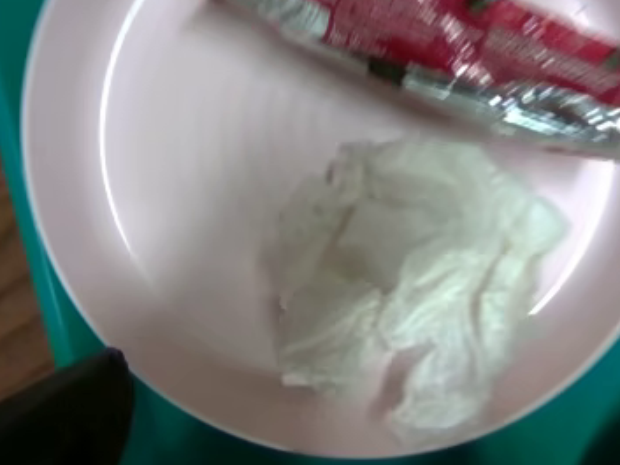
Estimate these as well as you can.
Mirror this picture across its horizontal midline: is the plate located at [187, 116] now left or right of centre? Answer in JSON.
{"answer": "left"}
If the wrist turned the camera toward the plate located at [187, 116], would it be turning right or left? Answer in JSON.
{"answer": "left"}
